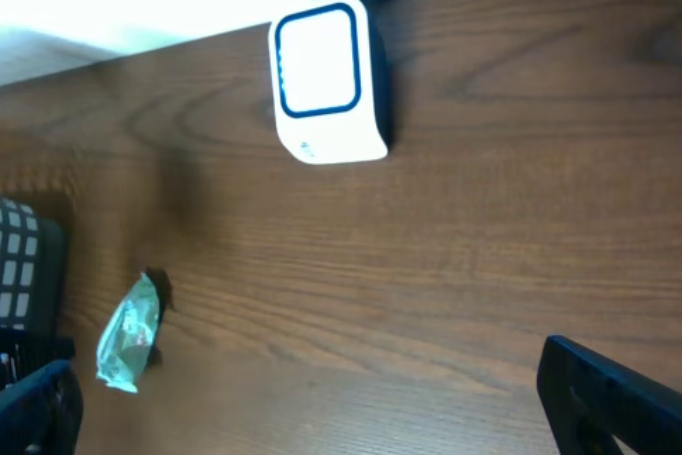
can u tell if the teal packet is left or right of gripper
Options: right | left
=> left
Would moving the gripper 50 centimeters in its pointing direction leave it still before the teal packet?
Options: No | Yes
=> No
